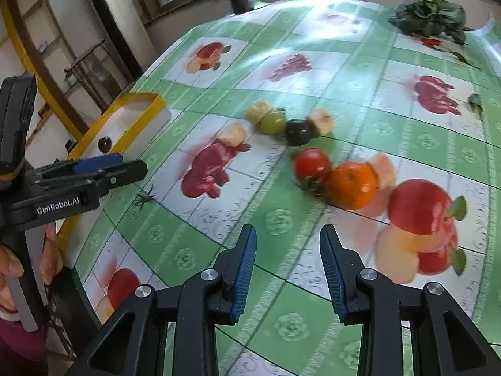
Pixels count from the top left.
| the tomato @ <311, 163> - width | 3 cm |
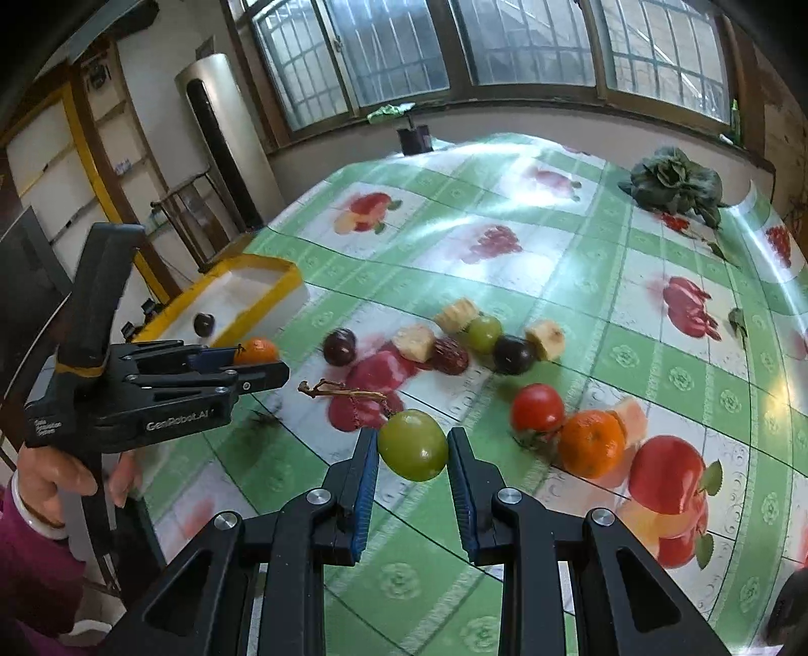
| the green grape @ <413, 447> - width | 3 cm |
